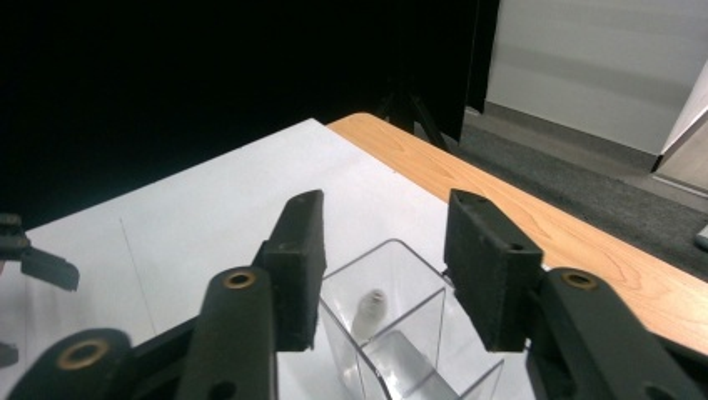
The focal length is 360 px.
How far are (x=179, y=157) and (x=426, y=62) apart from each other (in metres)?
0.911

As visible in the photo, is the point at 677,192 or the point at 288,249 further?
the point at 677,192

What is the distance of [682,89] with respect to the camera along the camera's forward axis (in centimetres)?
120.5

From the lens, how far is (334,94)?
1213 millimetres

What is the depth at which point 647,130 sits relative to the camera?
133.6 centimetres

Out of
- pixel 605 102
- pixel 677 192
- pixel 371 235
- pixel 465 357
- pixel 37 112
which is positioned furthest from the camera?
pixel 605 102

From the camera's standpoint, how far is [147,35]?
30.51 inches

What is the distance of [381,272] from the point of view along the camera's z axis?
0.731ft

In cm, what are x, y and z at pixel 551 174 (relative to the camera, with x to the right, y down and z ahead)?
(80.2, -10.2, 145.9)

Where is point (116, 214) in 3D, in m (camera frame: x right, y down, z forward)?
(-0.286, 0.018, 0.435)

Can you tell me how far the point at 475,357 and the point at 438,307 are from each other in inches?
3.01

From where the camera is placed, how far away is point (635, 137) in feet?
4.521

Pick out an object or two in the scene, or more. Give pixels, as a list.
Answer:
- white pen (369, 310)
- clear box (393, 334)

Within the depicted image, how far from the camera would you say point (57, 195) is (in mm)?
786

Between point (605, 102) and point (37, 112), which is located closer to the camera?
point (37, 112)

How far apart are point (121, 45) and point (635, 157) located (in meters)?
1.718

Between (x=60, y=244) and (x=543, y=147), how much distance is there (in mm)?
1700

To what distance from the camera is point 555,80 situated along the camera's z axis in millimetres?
1522
